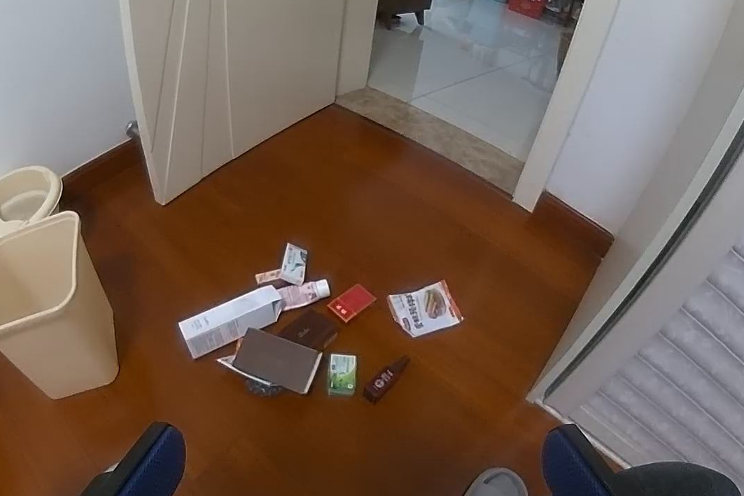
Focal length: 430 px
Operator: Looking at the picture, what's the actual width of the snack wrapper? A rough figure will do. Don't use digits.
Robot: one hundred thirty-seven millimetres
Operator: What's the distance to the long white carton from the camera position? A rough figure will do. Don't use digits.
Robot: seven hundred sixty millimetres
Operator: Estimate the true distance between the green packet seen at (x=341, y=375) and the long white carton seen at (x=230, y=324). A rough figure will do. Don't use digits.
Robot: two hundred twenty-two millimetres
